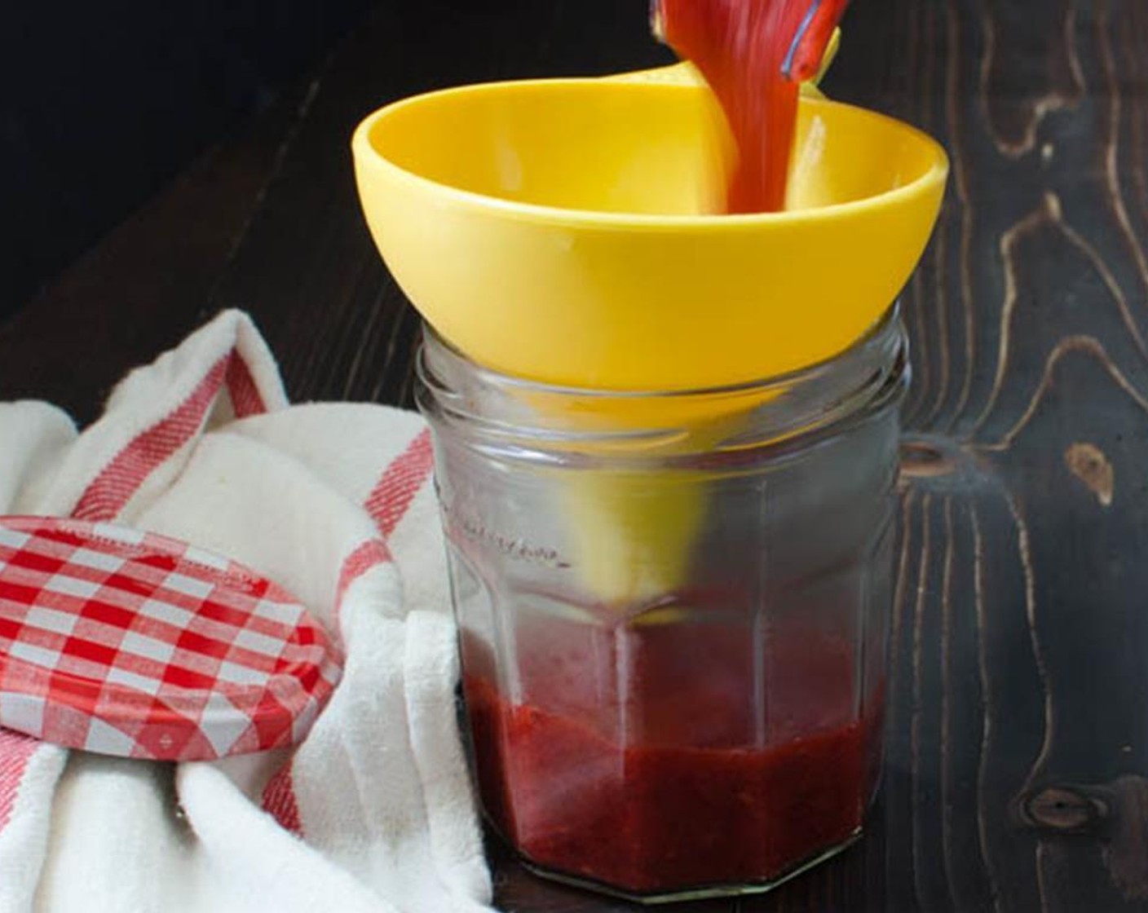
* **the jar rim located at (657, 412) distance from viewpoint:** 18 inches
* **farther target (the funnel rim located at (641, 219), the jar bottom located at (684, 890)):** the jar bottom
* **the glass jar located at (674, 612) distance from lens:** 19 inches
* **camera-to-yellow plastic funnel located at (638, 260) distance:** 17 inches
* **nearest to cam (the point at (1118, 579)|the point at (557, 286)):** the point at (557, 286)
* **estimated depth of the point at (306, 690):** 21 inches
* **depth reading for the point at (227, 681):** 21 inches
